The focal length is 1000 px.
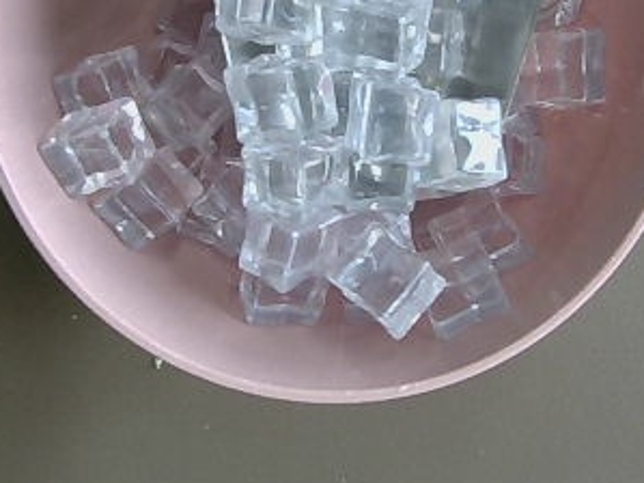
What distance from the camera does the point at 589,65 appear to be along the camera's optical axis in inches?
12.28

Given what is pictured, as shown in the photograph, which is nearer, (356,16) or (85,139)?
(356,16)

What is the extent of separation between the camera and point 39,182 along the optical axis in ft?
0.91

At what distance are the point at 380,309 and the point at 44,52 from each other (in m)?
0.12

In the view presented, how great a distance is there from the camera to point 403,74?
0.27m

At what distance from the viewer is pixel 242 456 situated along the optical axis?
1.235ft

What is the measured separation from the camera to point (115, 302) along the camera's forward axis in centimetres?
27.5

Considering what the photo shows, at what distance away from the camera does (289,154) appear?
0.903 ft

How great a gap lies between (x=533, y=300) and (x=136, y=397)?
156 millimetres

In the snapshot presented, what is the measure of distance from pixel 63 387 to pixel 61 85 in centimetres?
12.1

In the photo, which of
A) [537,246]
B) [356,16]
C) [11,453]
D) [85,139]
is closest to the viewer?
[356,16]

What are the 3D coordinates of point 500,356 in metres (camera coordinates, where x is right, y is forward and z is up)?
(0.050, 0.281, -0.032)

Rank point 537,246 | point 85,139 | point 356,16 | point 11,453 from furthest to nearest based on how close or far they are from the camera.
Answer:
point 11,453, point 537,246, point 85,139, point 356,16

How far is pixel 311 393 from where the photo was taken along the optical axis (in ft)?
0.91

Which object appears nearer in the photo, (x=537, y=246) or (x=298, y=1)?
(x=298, y=1)

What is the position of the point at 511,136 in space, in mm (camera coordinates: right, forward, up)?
(61, 320, 34)

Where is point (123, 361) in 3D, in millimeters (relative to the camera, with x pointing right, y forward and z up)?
(-72, 367, -43)

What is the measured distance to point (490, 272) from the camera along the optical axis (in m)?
0.29

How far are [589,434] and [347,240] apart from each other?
0.522ft

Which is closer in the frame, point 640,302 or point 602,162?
point 602,162

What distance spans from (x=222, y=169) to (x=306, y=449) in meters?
0.12

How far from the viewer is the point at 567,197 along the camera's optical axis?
314mm
